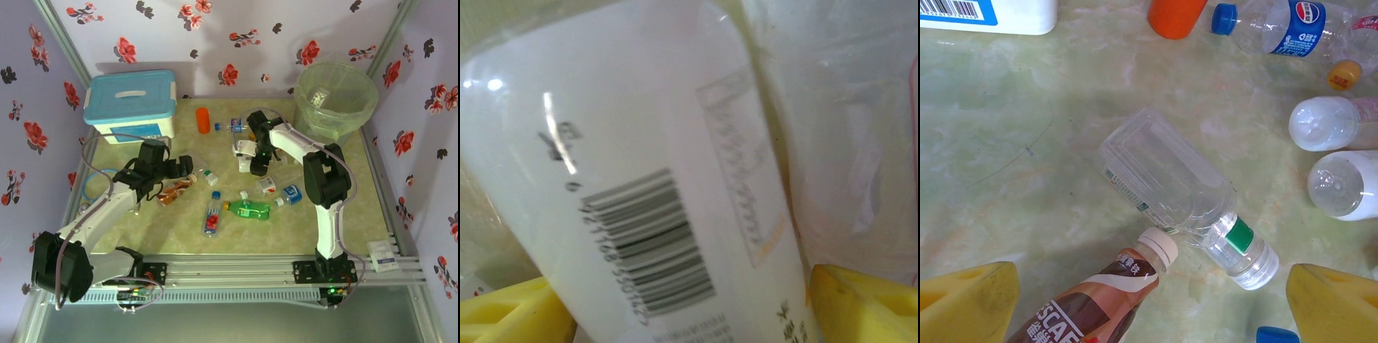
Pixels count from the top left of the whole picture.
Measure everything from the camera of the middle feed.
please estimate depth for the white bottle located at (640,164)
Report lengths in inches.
Around 1.6in
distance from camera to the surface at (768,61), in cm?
Around 10.6cm
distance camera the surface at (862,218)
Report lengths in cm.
Around 13.4cm
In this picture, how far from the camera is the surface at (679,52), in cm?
Around 4.2cm
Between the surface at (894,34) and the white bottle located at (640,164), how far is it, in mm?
Around 123mm
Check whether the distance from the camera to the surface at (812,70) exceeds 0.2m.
No
